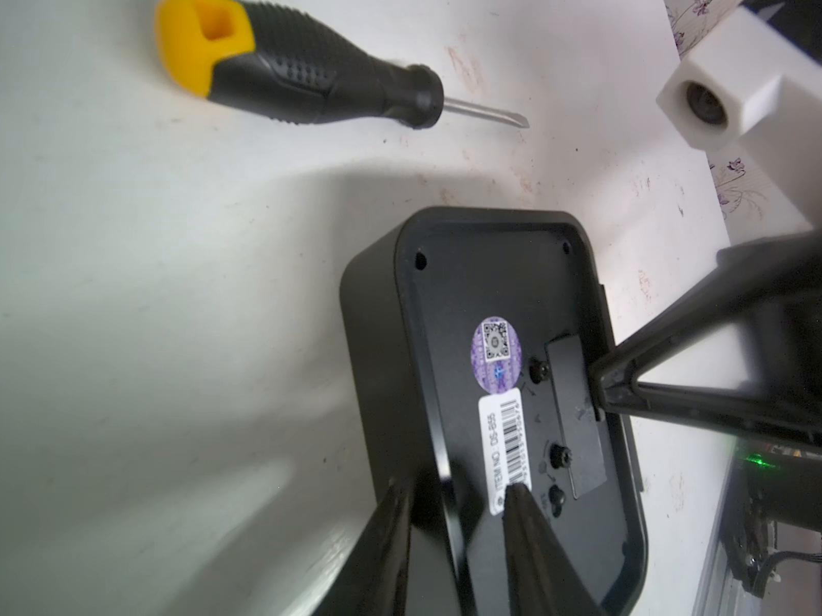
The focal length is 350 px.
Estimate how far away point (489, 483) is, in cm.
9.9
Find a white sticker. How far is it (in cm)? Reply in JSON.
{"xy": [502, 418], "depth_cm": 10.6}
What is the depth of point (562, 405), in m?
0.124
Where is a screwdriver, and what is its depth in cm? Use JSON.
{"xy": [252, 56], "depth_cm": 8.5}
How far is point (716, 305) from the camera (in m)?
0.111
